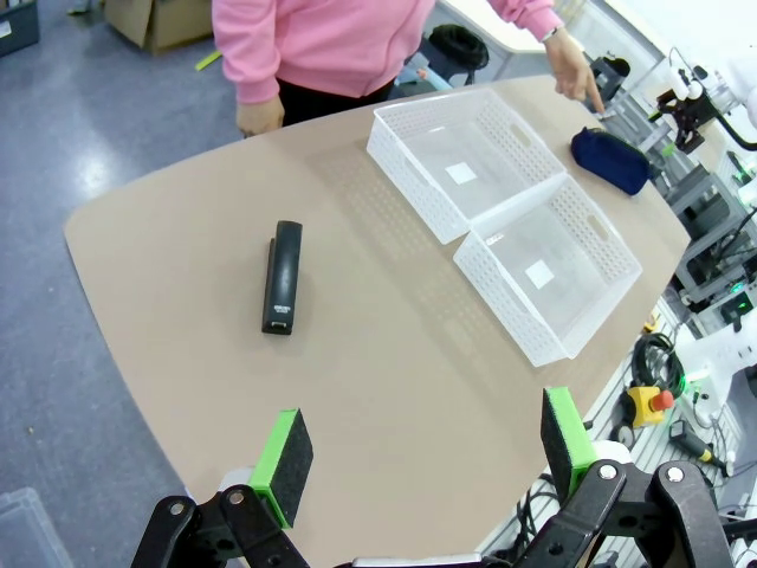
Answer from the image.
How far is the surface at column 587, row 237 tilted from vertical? 8°
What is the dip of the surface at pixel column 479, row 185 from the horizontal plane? 0°
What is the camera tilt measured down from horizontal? 56°
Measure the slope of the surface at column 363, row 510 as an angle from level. 0°
